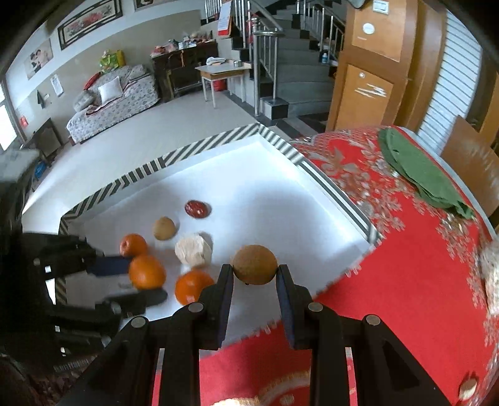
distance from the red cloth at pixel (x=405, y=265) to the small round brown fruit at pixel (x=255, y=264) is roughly 7.4 inches
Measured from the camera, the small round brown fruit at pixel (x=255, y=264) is 4.4 inches away.
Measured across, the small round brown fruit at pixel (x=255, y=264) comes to 1.1 inches.
